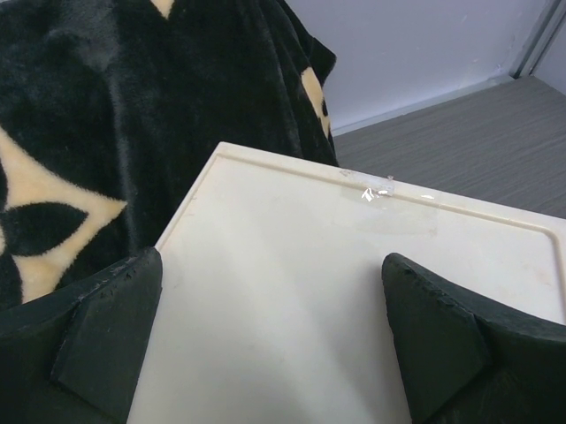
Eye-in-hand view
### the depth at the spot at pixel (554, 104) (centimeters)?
66.9 centimeters.

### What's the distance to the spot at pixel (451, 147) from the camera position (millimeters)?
601 millimeters.

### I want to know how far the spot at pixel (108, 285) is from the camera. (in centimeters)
10.1 centimeters.

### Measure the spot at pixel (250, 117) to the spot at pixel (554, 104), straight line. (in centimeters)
64.6 centimeters.

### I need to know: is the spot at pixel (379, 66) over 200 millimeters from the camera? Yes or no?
Yes.

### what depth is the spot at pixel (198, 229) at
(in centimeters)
16.2 centimeters.

